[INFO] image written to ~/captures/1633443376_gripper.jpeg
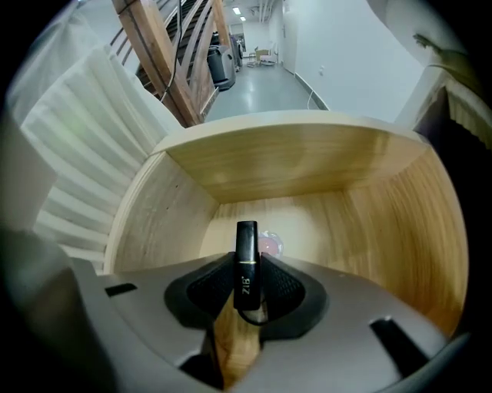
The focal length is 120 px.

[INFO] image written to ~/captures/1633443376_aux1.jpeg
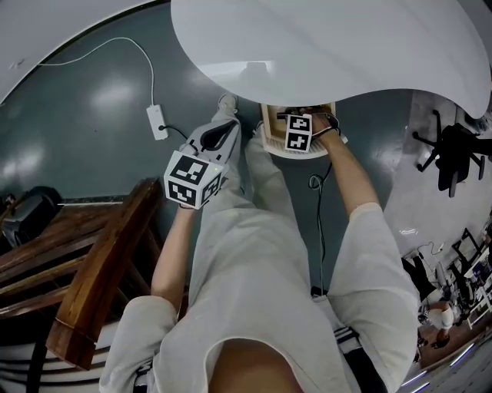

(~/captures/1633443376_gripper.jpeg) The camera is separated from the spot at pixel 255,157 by 7.6 centimetres.
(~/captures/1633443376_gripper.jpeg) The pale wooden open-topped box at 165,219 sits 7.7 centimetres from the camera.
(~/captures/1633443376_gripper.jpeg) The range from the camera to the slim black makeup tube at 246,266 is 8.5 centimetres.
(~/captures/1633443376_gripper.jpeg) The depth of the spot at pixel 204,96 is 106.7 centimetres.
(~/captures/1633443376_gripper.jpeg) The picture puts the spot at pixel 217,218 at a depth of 14.6 centimetres.
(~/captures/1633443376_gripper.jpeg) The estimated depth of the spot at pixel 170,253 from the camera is 8.4 centimetres.
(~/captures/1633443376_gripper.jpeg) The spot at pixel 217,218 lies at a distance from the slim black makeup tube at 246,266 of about 7.7 centimetres.
